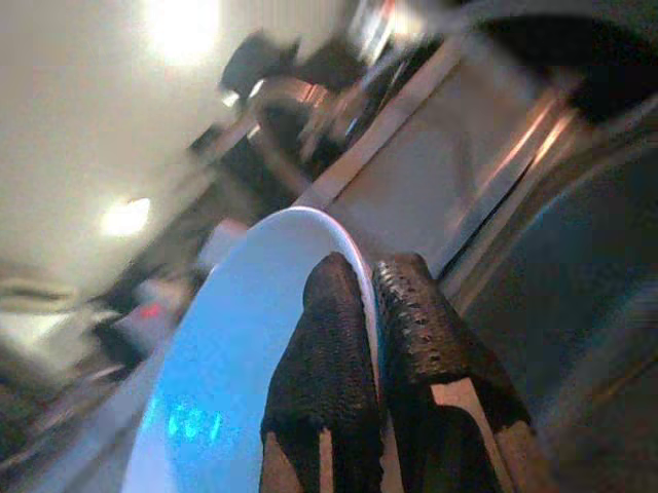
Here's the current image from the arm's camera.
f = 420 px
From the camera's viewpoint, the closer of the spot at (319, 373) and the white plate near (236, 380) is the spot at (319, 373).
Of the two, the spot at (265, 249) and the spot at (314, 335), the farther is the spot at (265, 249).
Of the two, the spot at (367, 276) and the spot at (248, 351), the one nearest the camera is the spot at (367, 276).
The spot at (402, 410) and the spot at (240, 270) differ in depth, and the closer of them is the spot at (402, 410).
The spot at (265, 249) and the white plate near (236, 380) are 6 centimeters apart.
